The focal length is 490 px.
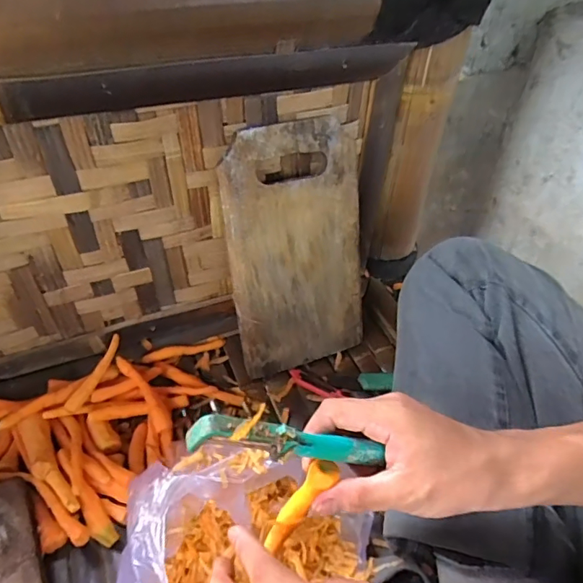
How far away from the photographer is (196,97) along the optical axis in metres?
0.441

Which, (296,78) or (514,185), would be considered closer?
(296,78)

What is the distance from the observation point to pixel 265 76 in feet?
1.491

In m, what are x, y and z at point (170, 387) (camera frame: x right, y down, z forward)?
(-0.141, 0.112, 0.570)

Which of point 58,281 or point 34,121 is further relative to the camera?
point 58,281

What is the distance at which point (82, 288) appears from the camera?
52.9 centimetres

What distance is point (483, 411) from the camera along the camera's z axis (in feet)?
1.344

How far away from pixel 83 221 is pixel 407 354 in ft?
1.125

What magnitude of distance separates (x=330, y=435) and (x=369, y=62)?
368mm

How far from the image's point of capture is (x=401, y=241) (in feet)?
2.256

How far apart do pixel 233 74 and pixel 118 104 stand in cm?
10.5

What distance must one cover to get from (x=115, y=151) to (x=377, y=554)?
42.9 cm

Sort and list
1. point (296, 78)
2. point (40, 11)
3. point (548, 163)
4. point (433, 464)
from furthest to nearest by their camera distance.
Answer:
point (548, 163), point (296, 78), point (40, 11), point (433, 464)

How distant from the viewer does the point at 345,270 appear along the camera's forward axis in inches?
22.84

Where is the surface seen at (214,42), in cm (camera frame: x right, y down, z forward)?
(-6.5, -21.0, 41.0)

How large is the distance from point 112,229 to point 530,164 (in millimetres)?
867

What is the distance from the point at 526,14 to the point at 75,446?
3.213 feet

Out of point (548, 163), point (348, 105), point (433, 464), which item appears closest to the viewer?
point (433, 464)

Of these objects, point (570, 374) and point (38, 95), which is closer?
point (38, 95)

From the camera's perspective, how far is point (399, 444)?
0.307 meters

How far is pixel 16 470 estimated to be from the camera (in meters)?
0.499

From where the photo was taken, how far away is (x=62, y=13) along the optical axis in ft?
1.148

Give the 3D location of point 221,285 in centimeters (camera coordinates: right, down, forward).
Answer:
(-8.8, -0.8, 61.4)
